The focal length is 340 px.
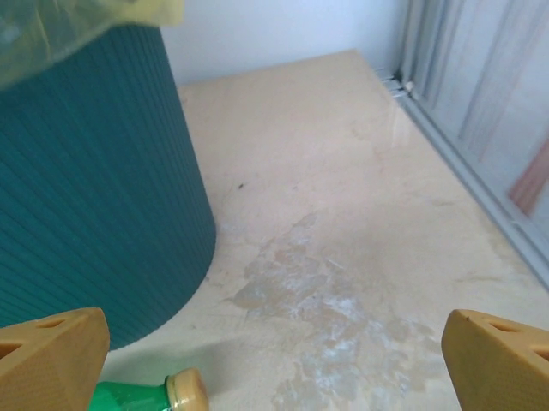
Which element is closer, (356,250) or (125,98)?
(125,98)

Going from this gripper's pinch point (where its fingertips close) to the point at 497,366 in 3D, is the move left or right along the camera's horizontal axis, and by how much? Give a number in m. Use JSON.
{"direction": "right", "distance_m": 0.048}

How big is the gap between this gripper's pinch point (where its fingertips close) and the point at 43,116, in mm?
113

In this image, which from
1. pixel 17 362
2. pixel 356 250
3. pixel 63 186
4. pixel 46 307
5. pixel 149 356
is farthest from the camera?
pixel 356 250

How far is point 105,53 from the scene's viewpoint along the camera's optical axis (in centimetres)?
13.6

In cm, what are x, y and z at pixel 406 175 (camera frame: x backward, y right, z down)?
(-35.3, 14.0, -3.0)

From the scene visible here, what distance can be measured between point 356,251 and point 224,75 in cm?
37.5

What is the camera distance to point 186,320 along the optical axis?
10.98 inches

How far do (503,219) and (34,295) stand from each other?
1.286 ft

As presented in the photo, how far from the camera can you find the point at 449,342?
91 millimetres

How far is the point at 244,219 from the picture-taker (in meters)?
0.340

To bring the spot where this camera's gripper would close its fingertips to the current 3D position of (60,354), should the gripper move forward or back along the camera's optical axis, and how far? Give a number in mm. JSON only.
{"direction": "back", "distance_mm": 18}

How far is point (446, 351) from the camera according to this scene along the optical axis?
0.092 m

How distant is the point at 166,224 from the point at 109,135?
0.271 ft

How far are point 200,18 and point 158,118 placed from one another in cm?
36.8

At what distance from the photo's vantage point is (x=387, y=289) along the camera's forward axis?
275mm

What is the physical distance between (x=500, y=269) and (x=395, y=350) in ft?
0.378

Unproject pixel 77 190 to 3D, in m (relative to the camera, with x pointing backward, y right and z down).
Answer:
(-0.154, -0.090, -0.006)

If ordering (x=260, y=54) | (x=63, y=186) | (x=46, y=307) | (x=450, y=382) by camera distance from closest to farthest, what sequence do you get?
(x=63, y=186)
(x=46, y=307)
(x=450, y=382)
(x=260, y=54)

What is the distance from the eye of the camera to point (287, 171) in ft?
1.238

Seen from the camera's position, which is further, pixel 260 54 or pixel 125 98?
pixel 260 54

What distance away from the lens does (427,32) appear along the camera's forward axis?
46.3 centimetres

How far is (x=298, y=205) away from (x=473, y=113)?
251 mm

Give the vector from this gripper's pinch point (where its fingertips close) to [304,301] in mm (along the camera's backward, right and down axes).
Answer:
(-183, 25, 47)

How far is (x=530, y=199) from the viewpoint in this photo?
0.343 meters

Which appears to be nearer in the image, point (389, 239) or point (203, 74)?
point (389, 239)

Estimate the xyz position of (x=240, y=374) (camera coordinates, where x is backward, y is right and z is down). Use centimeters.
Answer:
(-24.7, -2.3, 12.6)
